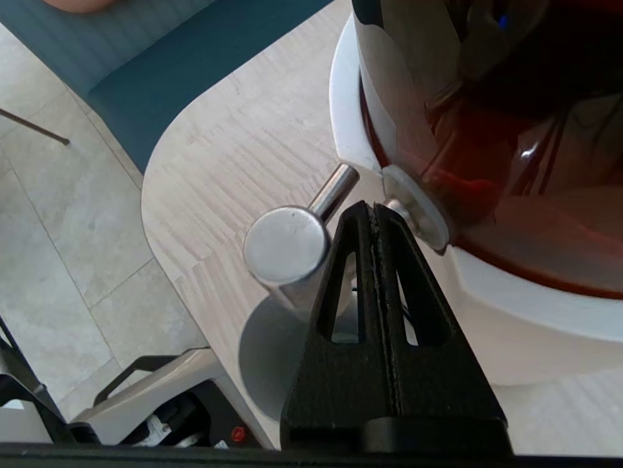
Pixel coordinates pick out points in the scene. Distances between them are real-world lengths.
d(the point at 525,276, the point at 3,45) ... 103.8 in
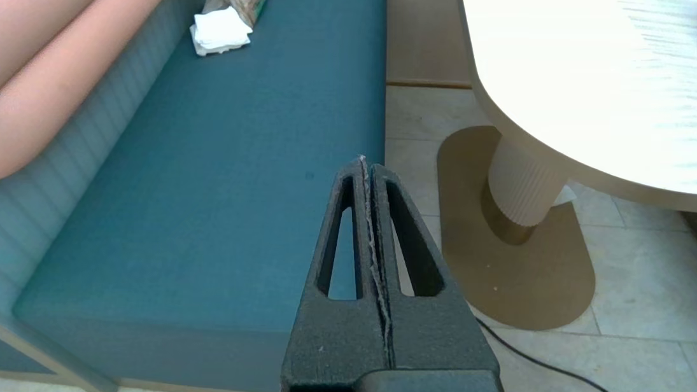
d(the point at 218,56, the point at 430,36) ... 33.6 in
